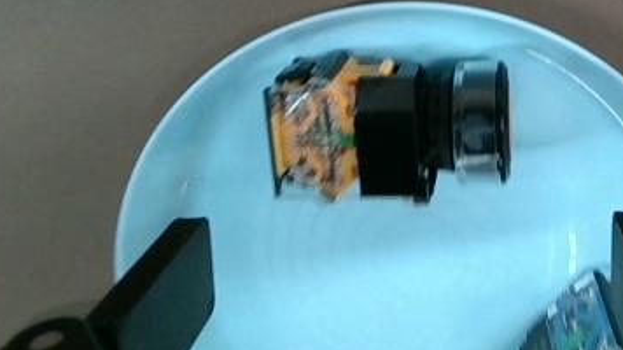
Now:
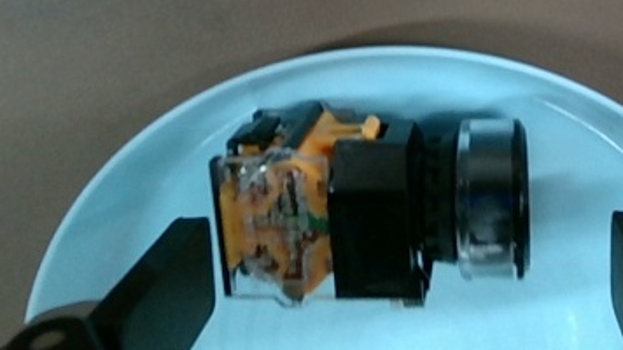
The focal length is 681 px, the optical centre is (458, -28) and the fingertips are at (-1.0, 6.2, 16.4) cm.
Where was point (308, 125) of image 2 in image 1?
[337, 66]
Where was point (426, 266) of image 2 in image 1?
[430, 176]
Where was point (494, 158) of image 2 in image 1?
[482, 89]
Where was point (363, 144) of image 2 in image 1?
[380, 79]
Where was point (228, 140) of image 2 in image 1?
[275, 77]
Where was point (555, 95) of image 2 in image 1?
[535, 44]
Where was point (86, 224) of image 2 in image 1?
[162, 151]
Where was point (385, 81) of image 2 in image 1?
[398, 32]
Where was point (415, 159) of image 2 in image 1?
[421, 91]
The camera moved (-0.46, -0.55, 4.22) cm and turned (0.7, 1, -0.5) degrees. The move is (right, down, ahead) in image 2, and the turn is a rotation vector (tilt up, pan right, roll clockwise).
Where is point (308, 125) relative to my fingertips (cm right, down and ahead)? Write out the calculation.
Match in image 1: (337, 66)
Lens distortion: small
With the camera's turn undone = (337, 66) rotated by (-0.7, -1, 0.5) degrees = (324, 74)
Disparity in y = 74 − 125 = -51 px
Pixels from centre = 74 − (-28) = 102 px
Depth = (focal length × move down − pixels from centre × move ahead) ÷ disparity = (681 × (-0.55) − 102 × 4.22) ÷ (-51) = (-374.55 − 430.44) ÷ (-51) = -804.99 ÷ (-51) = 15.8 cm
Right of the camera = (x − centre x) × depth ÷ focal length = (308 − 458) × 15.8 ÷ 681 = -3.5 cm
Down from the camera = (y − centre y) × depth ÷ focal length = (125 − (-28)) × 15.8 ÷ 681 = 3.5 cm
Offset = (right, down, depth) − fingertips = (-3.5, 3.5, 15.8) − (-1.0, 6.2, 16.4) = (-2.5, -2.7, -0.6) cm
Would the fingertips close on that exact spot? no
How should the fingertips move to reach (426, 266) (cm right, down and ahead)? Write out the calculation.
Match in image 1: (430, 176)
Lens distortion: small
With the camera's turn undone = (430, 176) rotated by (-0.7, -1, 0.5) degrees = (416, 185)
Disparity in y = 185 − 266 = -81 px
Pixels from centre = 185 − (-28) = 213 px
Depth = (focal length × move down − pixels from centre × move ahead) ÷ disparity = (681 × (-0.55) − 213 × 4.22) ÷ (-81) = (-374.55 − 898.86) ÷ (-81) = -1273.41 ÷ (-81) = 15.7 cm
Right of the camera = (x − centre x) × depth ÷ focal length = (426 − 458) × 15.7 ÷ 681 = -0.7 cm
Down from the camera = (y − centre y) × depth ÷ focal length = (266 − (-28)) × 15.7 ÷ 681 = 6.8 cm
Offset = (right, down, depth) − fingertips = (-0.7, 6.8, 15.7) − (-1.0, 6.2, 16.4) = (0.3, 0.6, -0.7) cm
Would the fingertips close on that exact spot? yes
